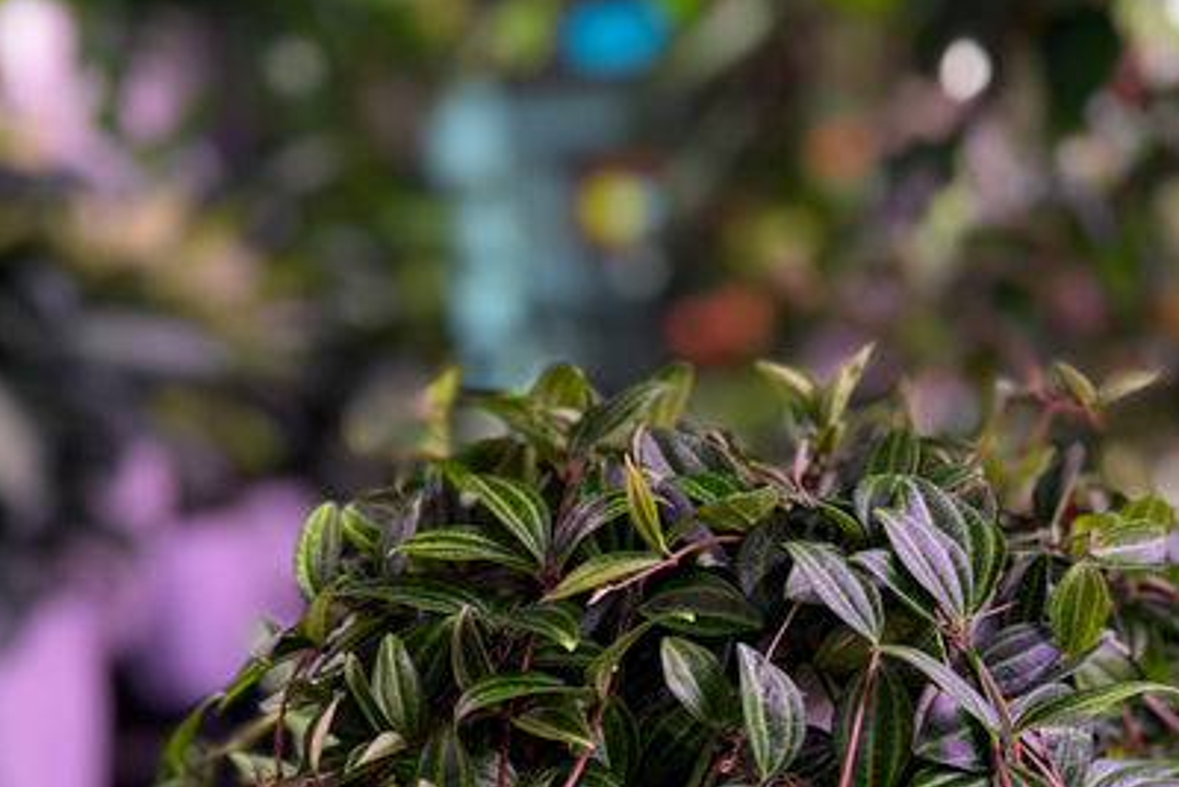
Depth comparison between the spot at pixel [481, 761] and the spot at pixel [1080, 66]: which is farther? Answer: the spot at pixel [1080, 66]
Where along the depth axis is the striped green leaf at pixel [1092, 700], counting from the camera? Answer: 0.49 meters
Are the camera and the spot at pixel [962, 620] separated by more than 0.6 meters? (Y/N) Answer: N
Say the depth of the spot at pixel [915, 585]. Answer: 0.50 meters
